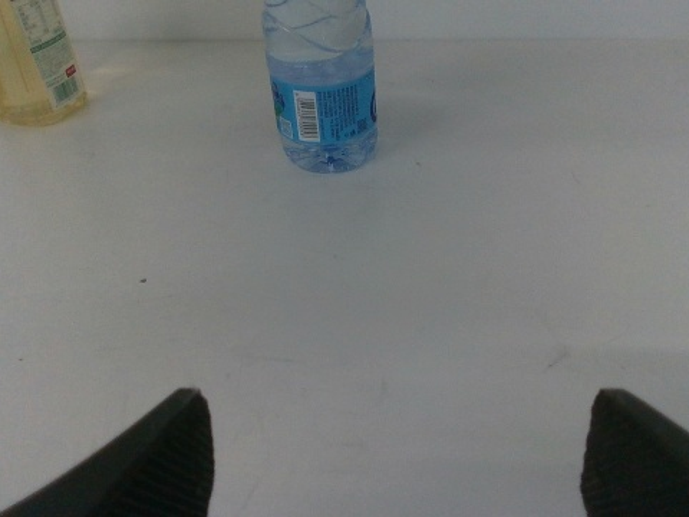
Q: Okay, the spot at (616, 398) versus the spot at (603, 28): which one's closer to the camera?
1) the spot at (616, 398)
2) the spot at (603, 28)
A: 1) the spot at (616, 398)
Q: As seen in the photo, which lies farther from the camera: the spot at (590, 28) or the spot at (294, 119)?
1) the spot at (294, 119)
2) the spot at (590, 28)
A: 2) the spot at (590, 28)
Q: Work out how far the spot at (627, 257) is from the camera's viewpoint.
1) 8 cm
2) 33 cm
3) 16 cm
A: 2) 33 cm
